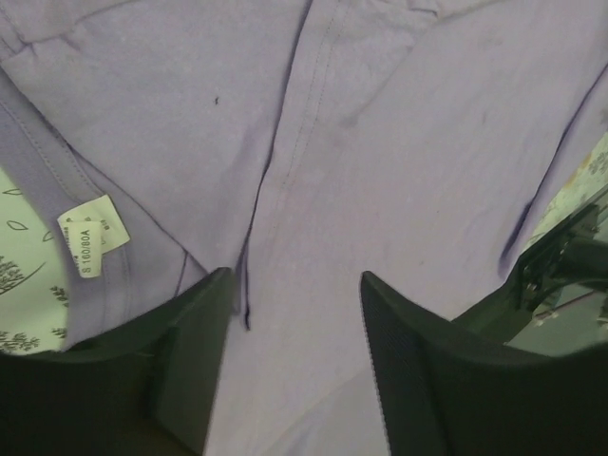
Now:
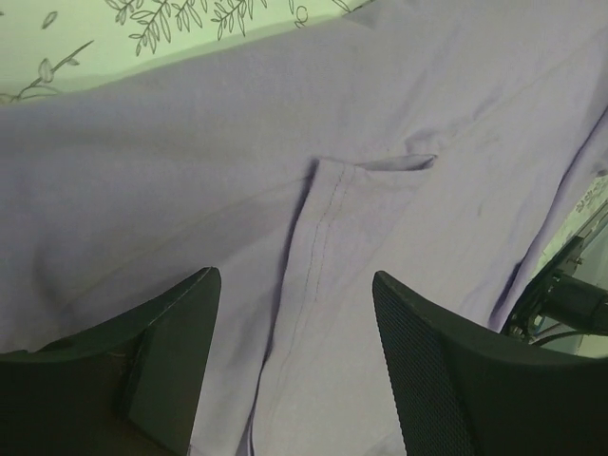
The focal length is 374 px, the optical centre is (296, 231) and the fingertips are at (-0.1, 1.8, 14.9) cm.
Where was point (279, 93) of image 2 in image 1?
out of view
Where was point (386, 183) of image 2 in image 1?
[386, 16]
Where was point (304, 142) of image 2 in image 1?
out of view
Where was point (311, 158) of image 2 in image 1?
out of view
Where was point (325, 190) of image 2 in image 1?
[327, 3]
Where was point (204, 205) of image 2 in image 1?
out of view
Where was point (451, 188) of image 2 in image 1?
[453, 75]
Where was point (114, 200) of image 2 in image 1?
out of view
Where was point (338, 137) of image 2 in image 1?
out of view
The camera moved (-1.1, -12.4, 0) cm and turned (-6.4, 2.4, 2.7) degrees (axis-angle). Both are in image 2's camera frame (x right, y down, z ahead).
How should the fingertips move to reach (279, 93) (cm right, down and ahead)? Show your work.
Match in image 1: out of view, so can't triangulate
Depth by eye ~ 15.5 cm
Right of the camera = (x - centre x) * depth / focal length = (279 - 296) * 15.5 / 374 = -0.7 cm
Down from the camera = (y - centre y) * depth / focal length = (93 - 231) * 15.5 / 374 = -5.7 cm
Offset = (right, down, depth) - fingertips = (-0.7, -5.7, 15.5) - (-0.1, 1.8, 14.9) = (-0.6, -7.5, 0.6) cm
Between the fingers? no
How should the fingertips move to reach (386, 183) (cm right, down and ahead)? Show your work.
Match in image 1: (386, 16)
Lens distortion: small
With the camera's turn undone = (386, 16) rotated by (6.4, -2.4, -2.7) degrees = (364, -45)
Shift in y = -45 - 183 = -228 px
Pixels from centre = -45 - 231 = -276 px
Depth = (focal length * move down - pixels from centre * move ahead) / shift = (374 * (-12.4) - (-276) * 0) / (-228) = (-4637.6 - 0) / (-228) = -4637.6 / (-228) = 20.3 cm
Right of the camera = (x - centre x) * depth / focal length = (386 - 296) * 20.3 / 374 = 4.9 cm
Down from the camera = (y - centre y) * depth / focal length = (183 - 231) * 20.3 / 374 = -2.6 cm
Offset = (right, down, depth) - fingertips = (4.9, -2.6, 20.3) - (-0.1, 1.8, 14.9) = (5.0, -4.4, 5.4) cm
Between the fingers? no
